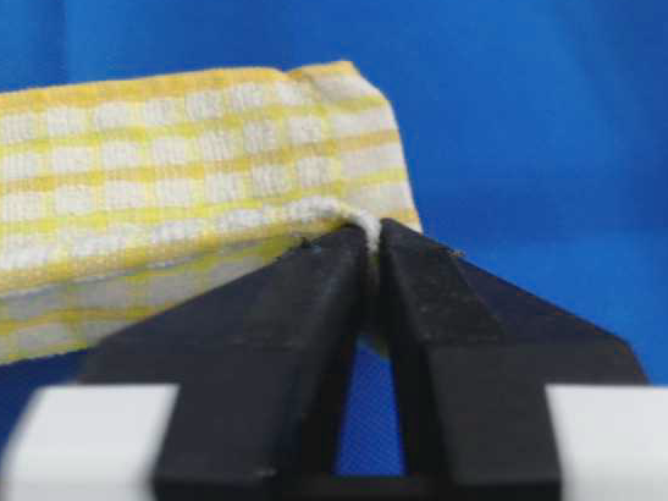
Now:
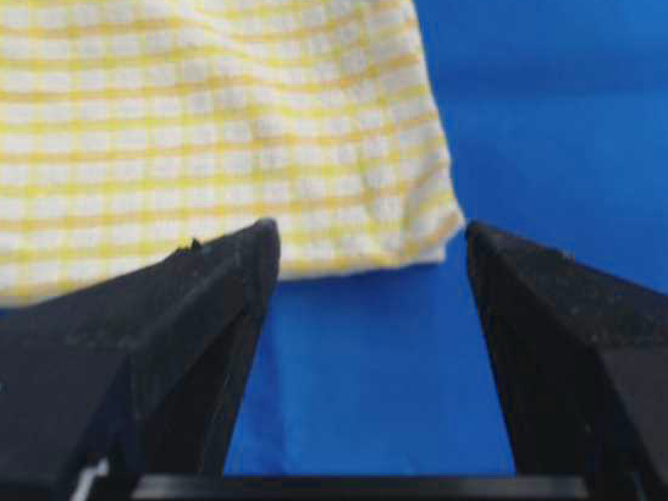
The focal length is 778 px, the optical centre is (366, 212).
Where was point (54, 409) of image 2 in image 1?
on the gripper
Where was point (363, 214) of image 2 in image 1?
hidden
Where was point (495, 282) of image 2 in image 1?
on the gripper
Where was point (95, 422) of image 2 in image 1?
on the gripper
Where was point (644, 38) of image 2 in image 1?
[650, 145]
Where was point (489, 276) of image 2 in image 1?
on the gripper
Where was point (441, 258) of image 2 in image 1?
out of view
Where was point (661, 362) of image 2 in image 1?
on the gripper
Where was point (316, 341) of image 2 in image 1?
out of view
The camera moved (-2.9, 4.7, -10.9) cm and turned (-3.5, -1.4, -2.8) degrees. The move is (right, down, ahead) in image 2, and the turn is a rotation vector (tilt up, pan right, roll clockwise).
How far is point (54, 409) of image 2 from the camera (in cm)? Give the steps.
Match in image 1: it moves with the camera, so can't triangulate
Depth by eye: about 9.0 cm
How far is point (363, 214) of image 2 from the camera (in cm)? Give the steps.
Match in image 1: hidden, so can't triangulate
Depth by eye: about 29.4 cm
